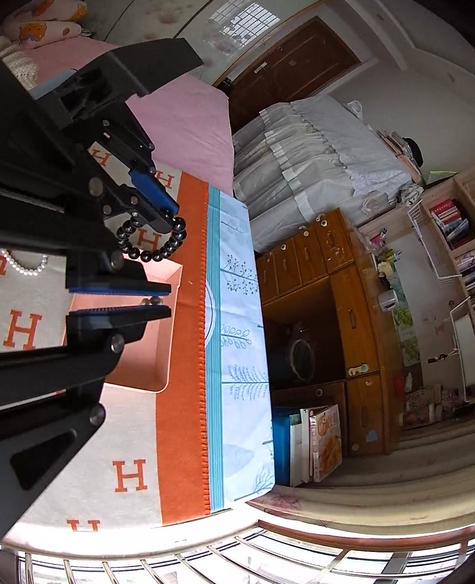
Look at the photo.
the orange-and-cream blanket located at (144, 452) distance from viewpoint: 22.3 cm.
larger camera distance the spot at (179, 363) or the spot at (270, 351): The spot at (270, 351).
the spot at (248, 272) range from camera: 49.2 cm.
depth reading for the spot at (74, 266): 6.1 cm.
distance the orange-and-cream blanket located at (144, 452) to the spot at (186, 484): 7.9 cm.
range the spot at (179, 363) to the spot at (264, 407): 18.4 cm.
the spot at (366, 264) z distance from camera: 106.2 cm.
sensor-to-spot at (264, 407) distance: 38.4 cm.
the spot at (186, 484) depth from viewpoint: 23.4 cm.
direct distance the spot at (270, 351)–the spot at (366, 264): 70.3 cm.
